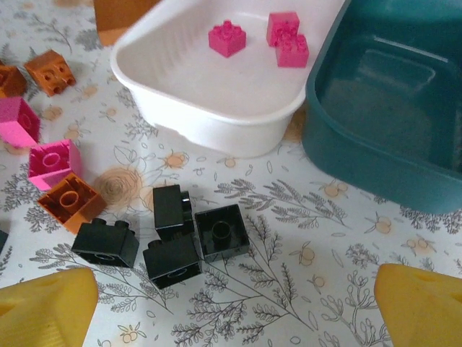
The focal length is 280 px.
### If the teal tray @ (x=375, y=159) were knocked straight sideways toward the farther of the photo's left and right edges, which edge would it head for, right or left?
left

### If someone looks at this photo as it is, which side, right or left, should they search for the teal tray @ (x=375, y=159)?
right

